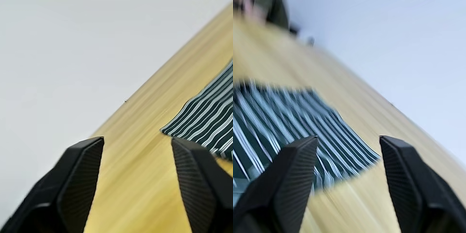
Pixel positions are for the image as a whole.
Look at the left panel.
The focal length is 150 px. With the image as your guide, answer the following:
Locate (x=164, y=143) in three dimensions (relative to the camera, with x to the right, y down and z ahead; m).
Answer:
(0.115, 0.064, 0.341)

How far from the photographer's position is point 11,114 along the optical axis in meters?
0.75

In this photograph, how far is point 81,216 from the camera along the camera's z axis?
0.07 m

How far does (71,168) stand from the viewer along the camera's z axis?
0.06 meters

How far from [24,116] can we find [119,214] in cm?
68.5

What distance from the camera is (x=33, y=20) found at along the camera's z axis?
0.67 m

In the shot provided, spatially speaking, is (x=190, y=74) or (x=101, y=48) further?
(x=101, y=48)

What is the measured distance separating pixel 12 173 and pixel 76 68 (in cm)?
65.0

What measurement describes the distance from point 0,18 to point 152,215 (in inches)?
34.08

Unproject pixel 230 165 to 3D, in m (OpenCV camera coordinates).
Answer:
(0.168, 0.072, 0.196)

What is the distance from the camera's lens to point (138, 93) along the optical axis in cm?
76.3

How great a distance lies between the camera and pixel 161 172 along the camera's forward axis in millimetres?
284

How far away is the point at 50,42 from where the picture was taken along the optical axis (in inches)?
27.89

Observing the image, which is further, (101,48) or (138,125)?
(101,48)

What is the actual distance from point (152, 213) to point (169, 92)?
0.41 m

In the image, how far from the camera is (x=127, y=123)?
0.58 meters

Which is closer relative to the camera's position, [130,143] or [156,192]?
[156,192]

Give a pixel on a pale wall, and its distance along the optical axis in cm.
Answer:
(47, 58), 72.3 cm

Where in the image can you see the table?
(135, 160)
